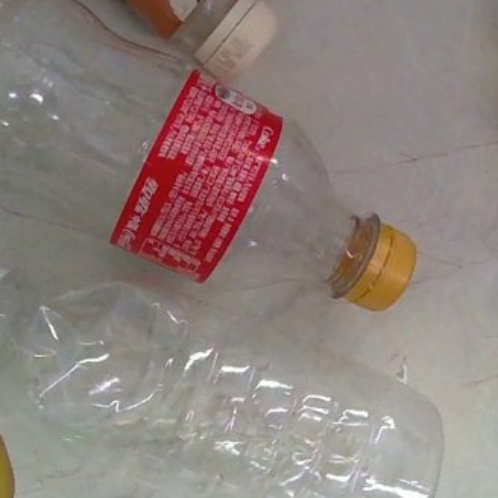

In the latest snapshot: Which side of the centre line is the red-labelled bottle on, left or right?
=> left
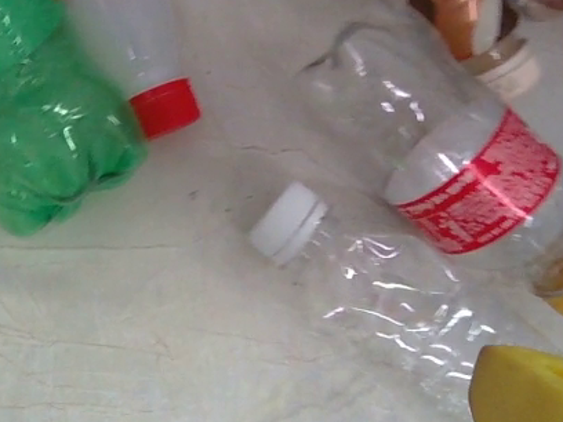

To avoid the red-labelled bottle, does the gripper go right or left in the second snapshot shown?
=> left
